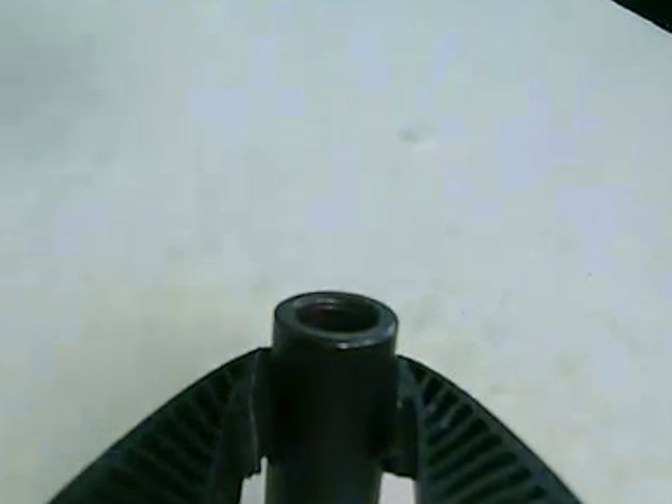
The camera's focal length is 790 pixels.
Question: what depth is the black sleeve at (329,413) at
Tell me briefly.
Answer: Along the camera's viewing axis, the black sleeve at (329,413) is 12.5 centimeters out.

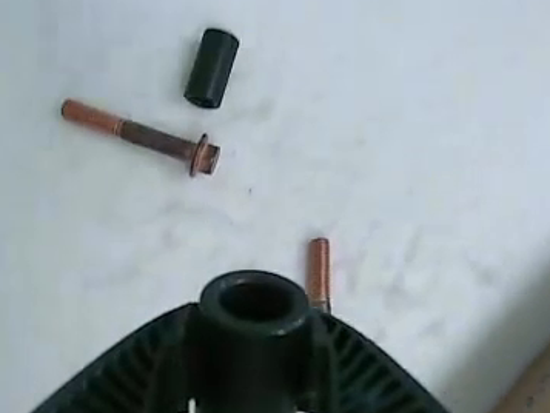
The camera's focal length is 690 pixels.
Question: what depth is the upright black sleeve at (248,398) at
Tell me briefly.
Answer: Along the camera's viewing axis, the upright black sleeve at (248,398) is 12.1 centimeters out.

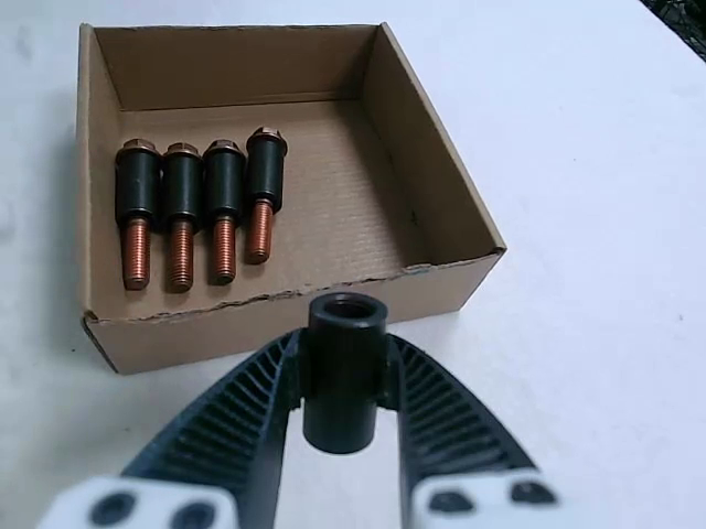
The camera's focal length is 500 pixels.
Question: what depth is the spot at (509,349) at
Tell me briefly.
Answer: Along the camera's viewing axis, the spot at (509,349) is 22.6 centimeters out.

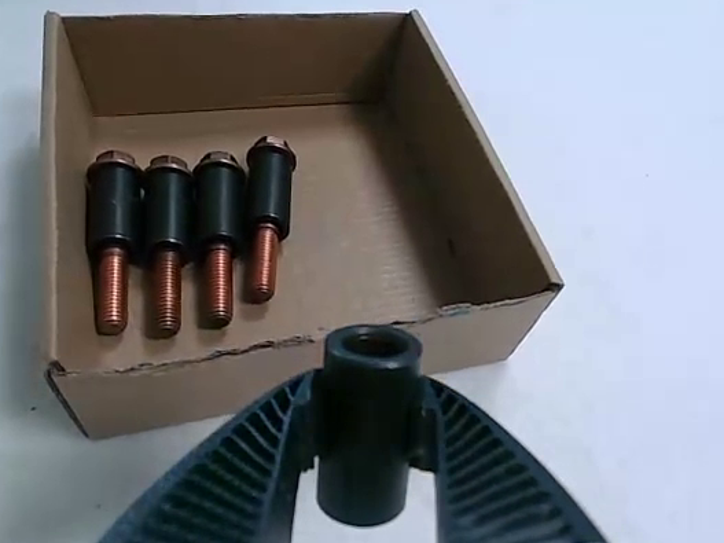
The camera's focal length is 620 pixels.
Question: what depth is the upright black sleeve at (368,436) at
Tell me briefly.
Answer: Along the camera's viewing axis, the upright black sleeve at (368,436) is 12.2 centimeters out.

